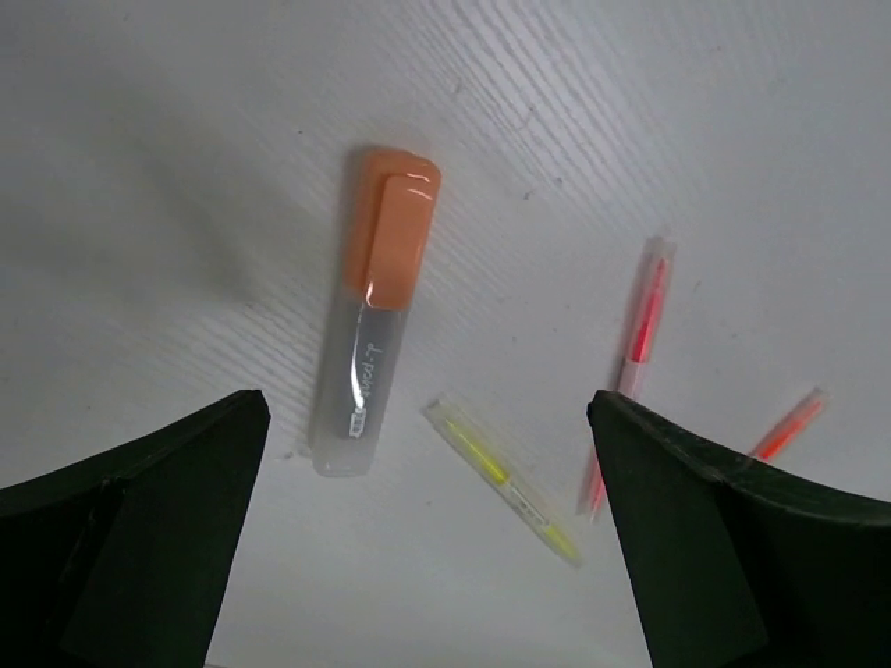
How wide should I open the fingers to get around the marker at (400, 181), in millimetres? Answer: 23
distance from camera to the marker at (400, 181), in millimetres? Answer: 153
